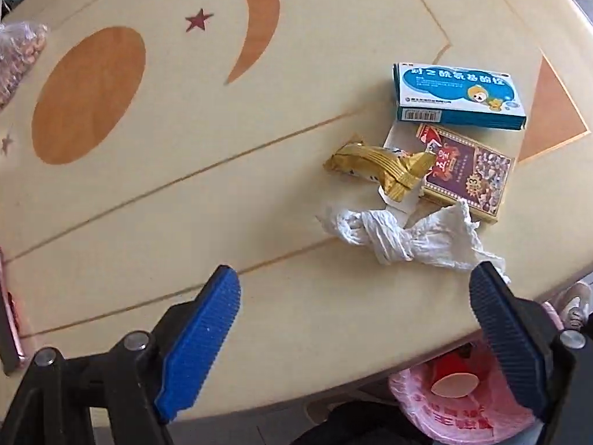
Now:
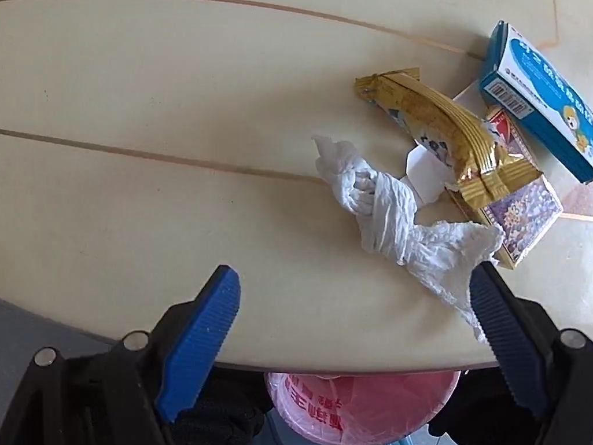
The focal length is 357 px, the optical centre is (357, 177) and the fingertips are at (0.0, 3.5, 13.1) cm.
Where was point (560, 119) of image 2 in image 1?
[467, 102]
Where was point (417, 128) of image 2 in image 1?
[365, 174]
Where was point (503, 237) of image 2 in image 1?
[473, 205]
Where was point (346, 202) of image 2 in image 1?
[352, 241]
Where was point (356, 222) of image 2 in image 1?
[370, 250]
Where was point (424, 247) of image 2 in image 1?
[417, 241]
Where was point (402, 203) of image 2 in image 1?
[383, 222]
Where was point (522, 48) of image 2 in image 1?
[415, 73]
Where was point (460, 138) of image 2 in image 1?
[378, 168]
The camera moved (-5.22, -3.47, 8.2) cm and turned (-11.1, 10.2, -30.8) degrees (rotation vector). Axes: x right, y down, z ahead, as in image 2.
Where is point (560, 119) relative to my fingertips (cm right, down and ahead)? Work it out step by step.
Same point in image 1: (467, 102)
Lens distortion: too large to triangulate
Depth by eye: about 19.6 cm
Right of the camera: about 12.7 cm
Down from the camera: about -3.6 cm
Offset = (right, down, depth) - fingertips = (12.7, -3.6, 19.6) - (0.0, 3.5, 13.1) = (12.7, -7.1, 6.5) cm
Between the fingers? no
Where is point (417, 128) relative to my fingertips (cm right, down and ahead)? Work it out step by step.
Same point in image 1: (365, 174)
Lens distortion: small
With the camera's turn undone = (365, 174) rotated by (11.1, -10.2, 30.8) degrees = (323, 94)
Shift in x = 323 - 417 = -94 px
Pixels from centre = 323 - 357 = -34 px
Depth = (focal length * move right - pixels from centre * move ahead) / shift = (357 * (-5.22) - (-34) * 8.2) / (-94) = (-1863.54 - (-278.8)) / (-94) = -1584.74 / (-94) = 16.9 cm
Right of the camera = (x - centre x) * depth / focal length = (417 - 357) * 16.9 / 357 = 2.8 cm
Down from the camera = (y - centre y) * depth / focal length = (128 - 177) * 16.9 / 357 = -2.3 cm
Offset = (right, down, depth) - fingertips = (2.8, -2.3, 16.9) - (0.0, 3.5, 13.1) = (2.8, -5.8, 3.8) cm
Between the fingers? no
